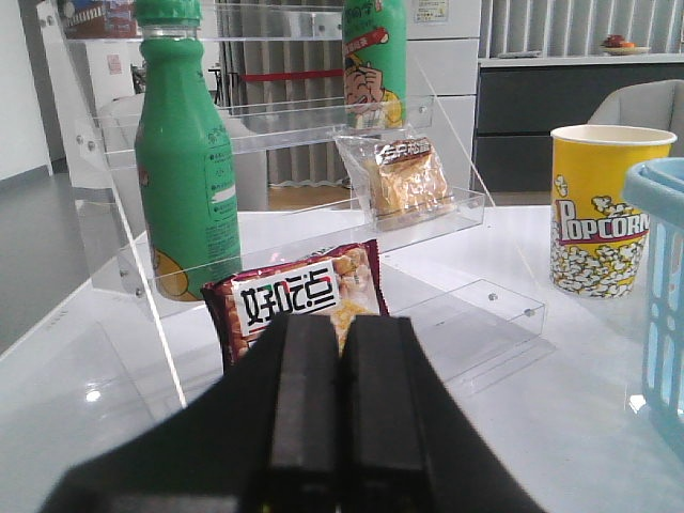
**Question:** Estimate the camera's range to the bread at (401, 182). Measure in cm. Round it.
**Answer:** Approximately 50 centimeters

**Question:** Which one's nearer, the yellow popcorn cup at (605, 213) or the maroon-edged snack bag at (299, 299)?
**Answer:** The maroon-edged snack bag

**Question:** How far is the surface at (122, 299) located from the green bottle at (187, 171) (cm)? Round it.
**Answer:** Approximately 33 centimeters

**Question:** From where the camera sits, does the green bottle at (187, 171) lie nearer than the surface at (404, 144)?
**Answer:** Yep

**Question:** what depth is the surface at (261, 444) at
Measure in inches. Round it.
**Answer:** Approximately 3 inches

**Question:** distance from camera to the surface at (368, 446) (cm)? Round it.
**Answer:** Approximately 7 centimeters

